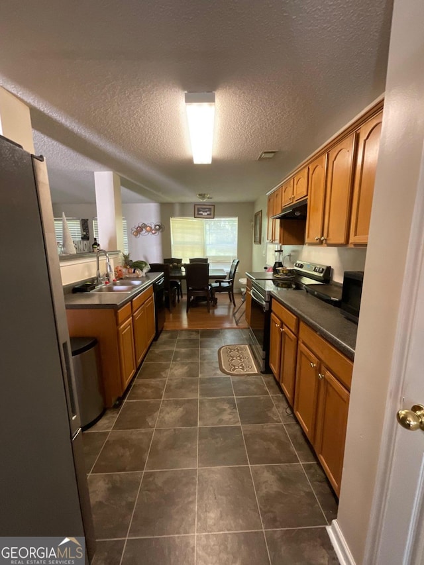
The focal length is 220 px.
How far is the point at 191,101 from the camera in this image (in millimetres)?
1418

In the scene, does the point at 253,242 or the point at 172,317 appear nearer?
the point at 172,317

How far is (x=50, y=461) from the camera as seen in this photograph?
78 centimetres

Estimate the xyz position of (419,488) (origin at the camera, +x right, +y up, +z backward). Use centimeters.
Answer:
(60, -60, -65)

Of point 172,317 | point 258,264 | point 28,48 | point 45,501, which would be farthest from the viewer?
point 258,264

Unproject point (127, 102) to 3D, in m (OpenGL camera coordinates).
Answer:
(-0.56, 1.19, -1.48)

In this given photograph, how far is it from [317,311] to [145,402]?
1.67 meters

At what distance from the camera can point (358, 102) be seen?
57.1 inches

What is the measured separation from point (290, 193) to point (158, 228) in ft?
12.3

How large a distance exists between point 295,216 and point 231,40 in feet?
6.83

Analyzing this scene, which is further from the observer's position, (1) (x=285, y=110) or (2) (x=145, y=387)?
(2) (x=145, y=387)

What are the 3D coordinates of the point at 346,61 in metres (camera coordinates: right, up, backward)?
(0.67, 1.11, -1.12)

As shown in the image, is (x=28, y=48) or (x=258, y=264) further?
(x=258, y=264)

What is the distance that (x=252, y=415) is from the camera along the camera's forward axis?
1.86m

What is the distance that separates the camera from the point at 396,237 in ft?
2.36

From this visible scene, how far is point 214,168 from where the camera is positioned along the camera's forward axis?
114 inches

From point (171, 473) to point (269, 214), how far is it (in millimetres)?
3566

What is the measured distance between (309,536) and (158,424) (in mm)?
1143

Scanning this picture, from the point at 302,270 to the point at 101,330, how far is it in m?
2.34

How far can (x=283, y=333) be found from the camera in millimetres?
1974

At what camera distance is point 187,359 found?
9.05 feet

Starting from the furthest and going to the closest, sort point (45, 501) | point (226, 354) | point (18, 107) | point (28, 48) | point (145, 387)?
point (226, 354), point (145, 387), point (18, 107), point (28, 48), point (45, 501)

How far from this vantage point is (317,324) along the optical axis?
4.45ft
